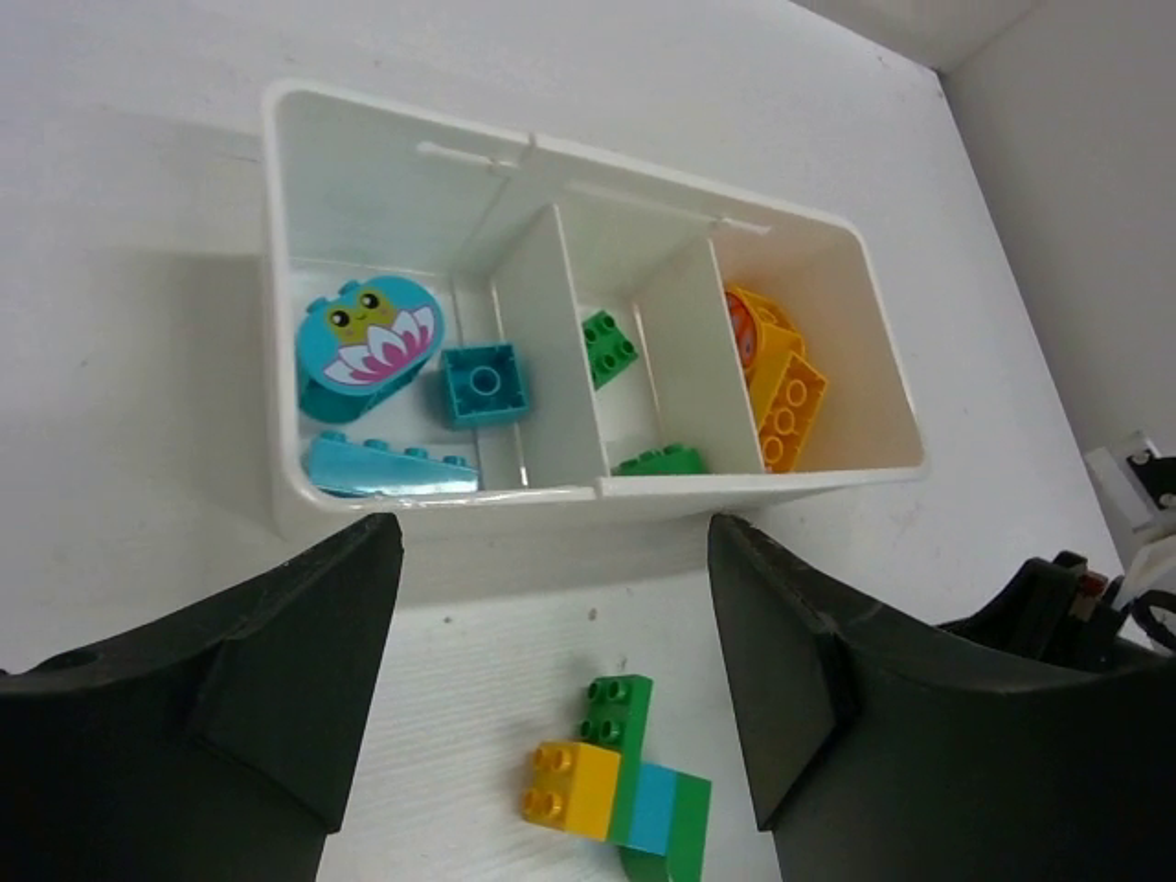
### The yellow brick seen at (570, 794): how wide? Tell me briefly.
The breadth of the yellow brick seen at (570, 794) is about 32 mm.

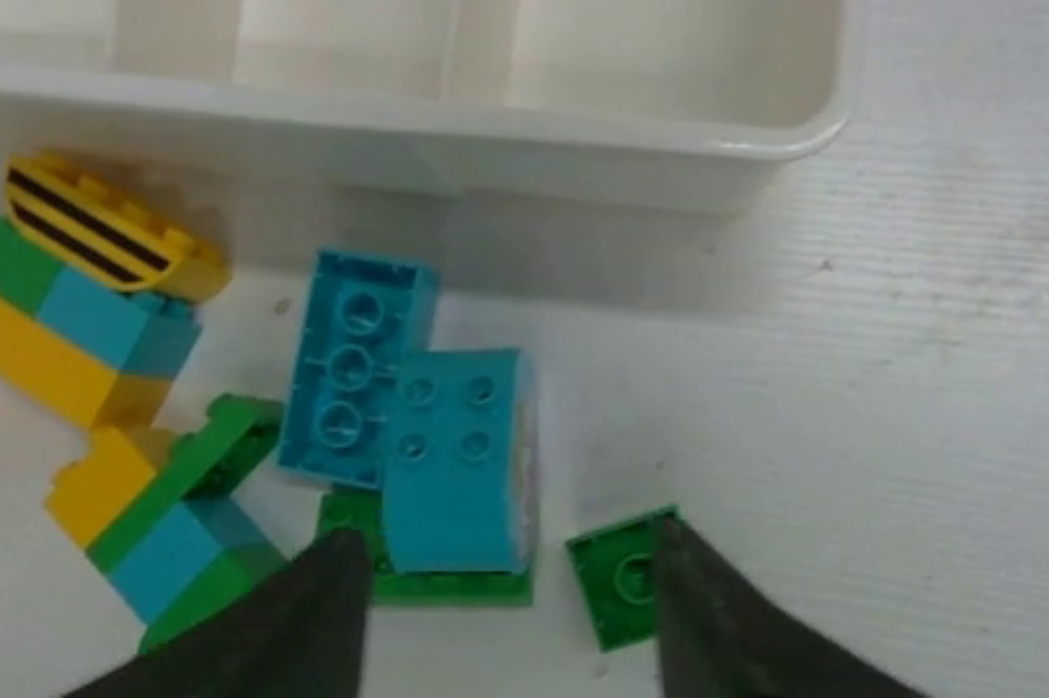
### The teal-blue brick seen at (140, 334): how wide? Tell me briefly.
The breadth of the teal-blue brick seen at (140, 334) is about 21 mm.

